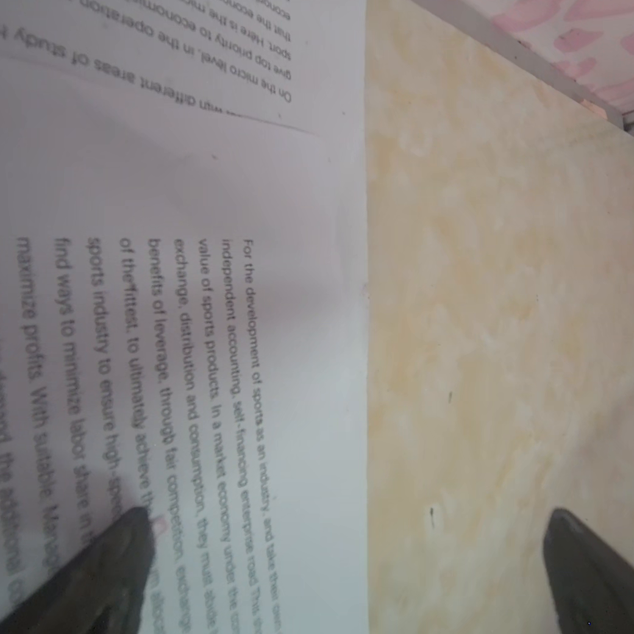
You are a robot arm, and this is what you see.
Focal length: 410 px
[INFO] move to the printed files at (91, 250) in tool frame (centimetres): left by 5.3, up by 5.7, forward by 2.2
